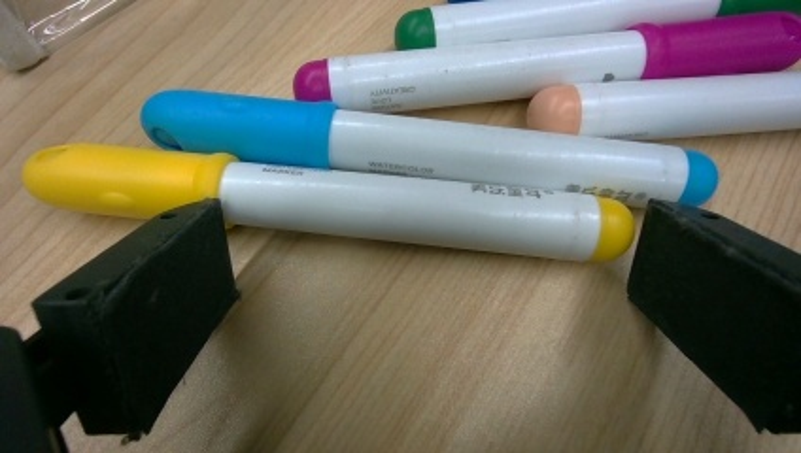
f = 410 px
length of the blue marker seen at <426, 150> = 0.13m.
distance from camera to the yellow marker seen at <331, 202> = 0.09m.
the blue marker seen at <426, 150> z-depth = 0.09m.
